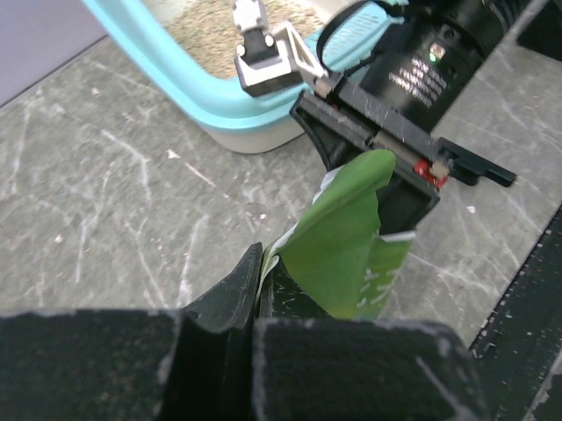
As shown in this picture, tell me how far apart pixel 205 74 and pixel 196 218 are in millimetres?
168

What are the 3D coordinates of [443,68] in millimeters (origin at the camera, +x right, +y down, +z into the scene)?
(92, -82, 193)

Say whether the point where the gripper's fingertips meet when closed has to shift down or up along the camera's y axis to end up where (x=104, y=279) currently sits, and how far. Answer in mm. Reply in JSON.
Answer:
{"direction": "down", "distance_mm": 60}

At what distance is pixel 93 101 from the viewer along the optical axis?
52.9 centimetres

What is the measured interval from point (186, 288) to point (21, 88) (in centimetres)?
46.2

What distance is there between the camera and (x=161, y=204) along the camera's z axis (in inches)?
17.14

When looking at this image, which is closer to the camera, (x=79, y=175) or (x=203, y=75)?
(x=203, y=75)

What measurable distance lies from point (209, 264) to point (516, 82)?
485 millimetres

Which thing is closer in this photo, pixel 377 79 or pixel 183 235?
pixel 377 79

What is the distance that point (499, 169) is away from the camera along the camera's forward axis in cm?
40.7

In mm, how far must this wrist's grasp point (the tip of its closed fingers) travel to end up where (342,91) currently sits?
106

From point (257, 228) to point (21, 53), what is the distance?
0.496m

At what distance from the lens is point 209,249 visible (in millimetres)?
403

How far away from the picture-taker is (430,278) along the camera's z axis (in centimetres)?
36.7

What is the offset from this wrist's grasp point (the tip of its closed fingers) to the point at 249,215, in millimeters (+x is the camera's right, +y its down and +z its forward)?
(-31, -15, 269)

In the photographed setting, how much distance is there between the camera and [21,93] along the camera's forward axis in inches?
21.68

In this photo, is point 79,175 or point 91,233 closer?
point 91,233

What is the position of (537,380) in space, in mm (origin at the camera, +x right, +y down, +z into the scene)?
(238, 155, 314)

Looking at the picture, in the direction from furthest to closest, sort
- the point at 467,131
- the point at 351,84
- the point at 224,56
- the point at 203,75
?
the point at 224,56 > the point at 467,131 > the point at 203,75 > the point at 351,84

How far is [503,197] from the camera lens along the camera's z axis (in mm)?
400

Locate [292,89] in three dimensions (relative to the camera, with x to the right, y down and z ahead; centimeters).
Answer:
(1.4, -13.1, 36.5)

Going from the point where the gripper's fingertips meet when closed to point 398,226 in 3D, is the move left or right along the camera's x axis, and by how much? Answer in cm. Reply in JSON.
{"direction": "right", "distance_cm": 7.8}

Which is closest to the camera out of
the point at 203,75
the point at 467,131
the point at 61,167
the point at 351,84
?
the point at 351,84

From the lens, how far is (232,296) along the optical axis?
0.090m

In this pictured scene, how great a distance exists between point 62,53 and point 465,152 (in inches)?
25.93

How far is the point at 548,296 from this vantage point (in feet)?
1.136

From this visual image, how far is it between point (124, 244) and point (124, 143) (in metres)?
0.157
